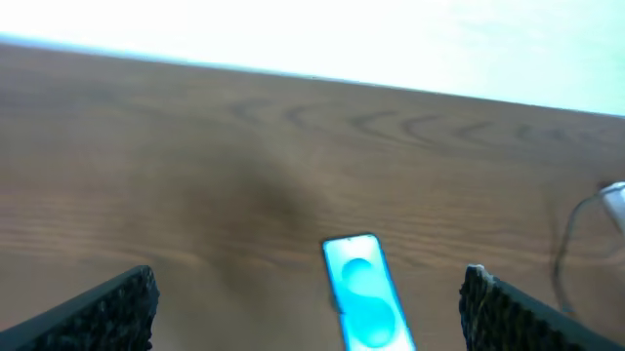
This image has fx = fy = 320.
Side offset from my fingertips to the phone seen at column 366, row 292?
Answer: Right by 6.1 cm
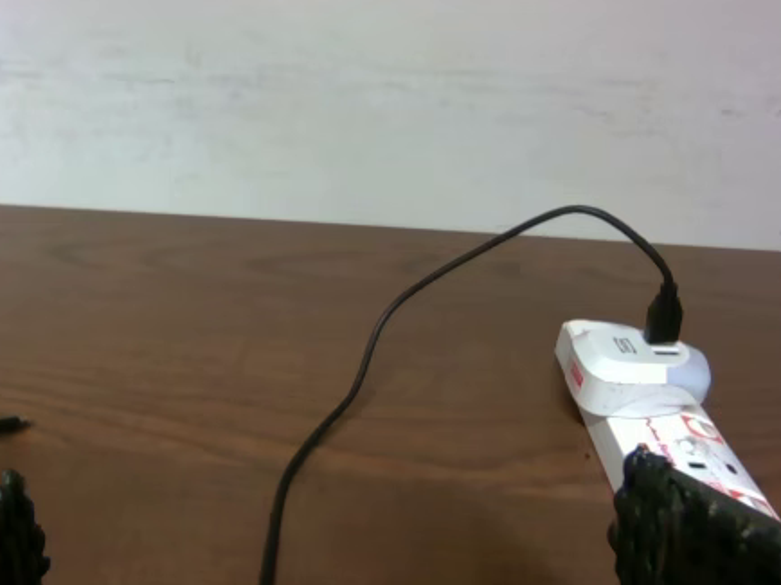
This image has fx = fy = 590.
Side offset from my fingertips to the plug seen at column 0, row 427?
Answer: Left by 18.8 cm
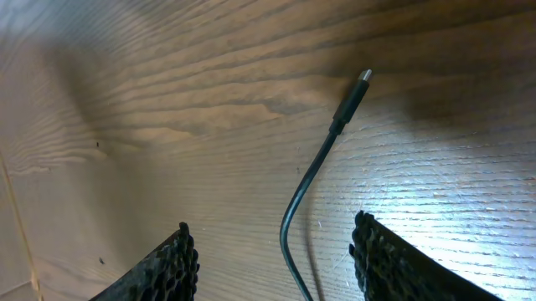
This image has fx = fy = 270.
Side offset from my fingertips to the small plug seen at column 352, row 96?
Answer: Right by 4.5 cm
